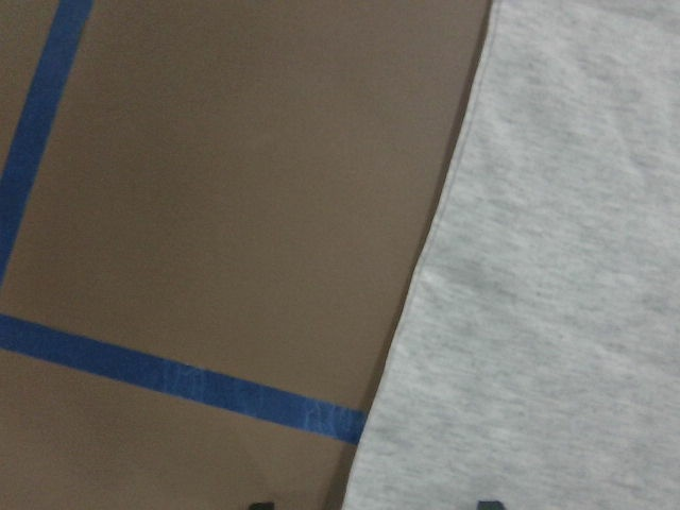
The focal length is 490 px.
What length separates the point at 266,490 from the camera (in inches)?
5.65

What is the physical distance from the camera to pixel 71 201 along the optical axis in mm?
146

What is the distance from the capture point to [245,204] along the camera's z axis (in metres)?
0.149

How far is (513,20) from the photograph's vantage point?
0.504ft

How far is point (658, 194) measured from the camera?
0.503 ft

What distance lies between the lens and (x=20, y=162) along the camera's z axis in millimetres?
146

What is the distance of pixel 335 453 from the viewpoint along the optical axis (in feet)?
0.477

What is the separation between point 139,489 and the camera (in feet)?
0.465

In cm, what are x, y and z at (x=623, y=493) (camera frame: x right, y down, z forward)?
(8.5, 7.1, 14.8)

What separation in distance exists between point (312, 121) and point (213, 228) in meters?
0.044

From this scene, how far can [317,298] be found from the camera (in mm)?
148

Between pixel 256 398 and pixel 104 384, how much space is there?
0.044 m

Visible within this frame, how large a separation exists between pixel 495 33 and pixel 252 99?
7.8 centimetres

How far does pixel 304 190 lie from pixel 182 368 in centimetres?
6.4

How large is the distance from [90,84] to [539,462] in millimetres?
176

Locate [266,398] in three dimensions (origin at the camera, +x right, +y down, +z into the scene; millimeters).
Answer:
(-22, 41, 145)

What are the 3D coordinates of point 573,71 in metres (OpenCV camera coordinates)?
(0.073, -0.058, 0.154)
